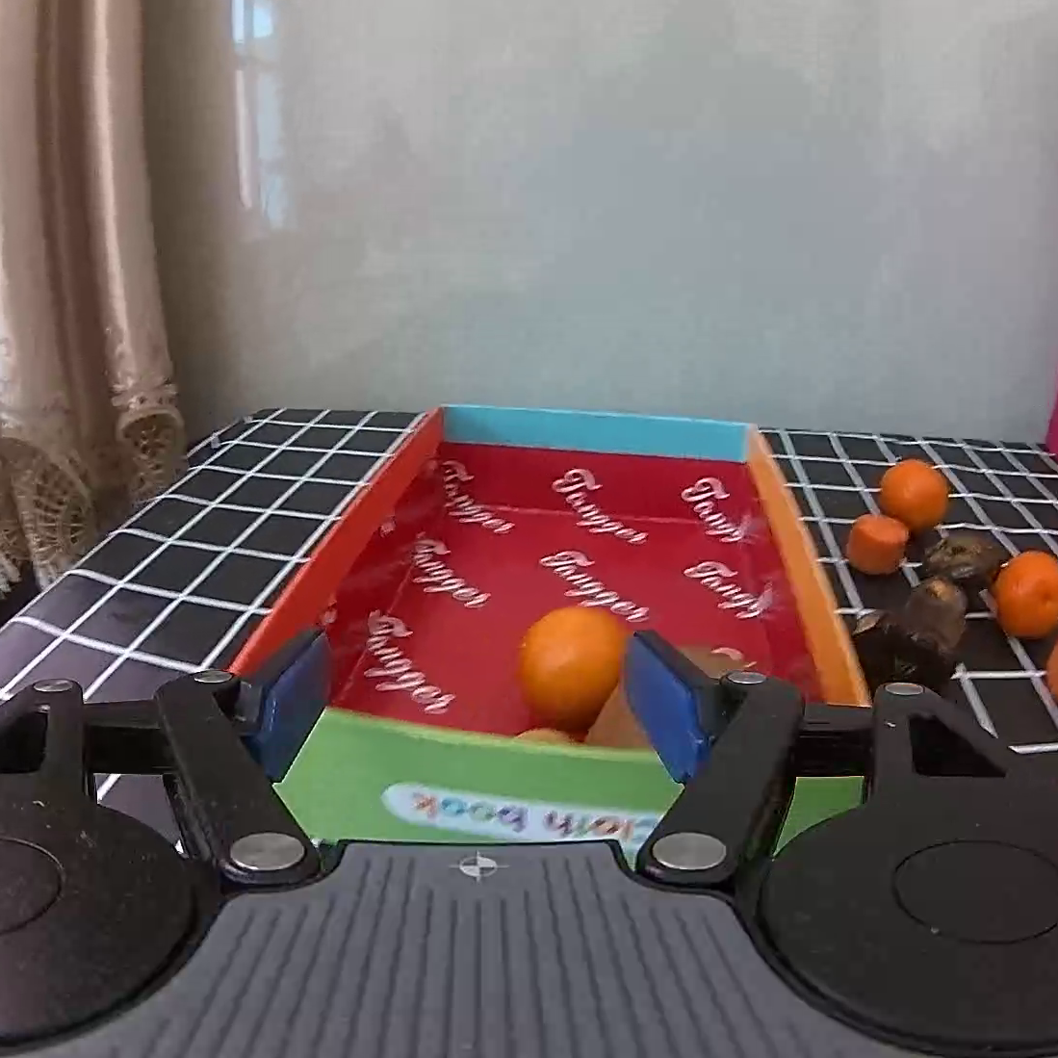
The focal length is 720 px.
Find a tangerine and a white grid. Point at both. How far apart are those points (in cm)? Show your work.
Tangerine: pixel (573, 651), depth ~ 22.5 cm
White grid: pixel (1044, 469), depth ~ 42.1 cm
Difference across the image ~ 40.1 cm
Depth difference = 42.1 - 22.5 = 19.6 cm
Distance = sqrt(difference across the image**2 + depth difference**2) = sqrt(40.1**2 + 19.6**2) = 44.6 cm
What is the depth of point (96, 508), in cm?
55.7
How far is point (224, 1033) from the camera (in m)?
0.04
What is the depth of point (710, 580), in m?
0.32
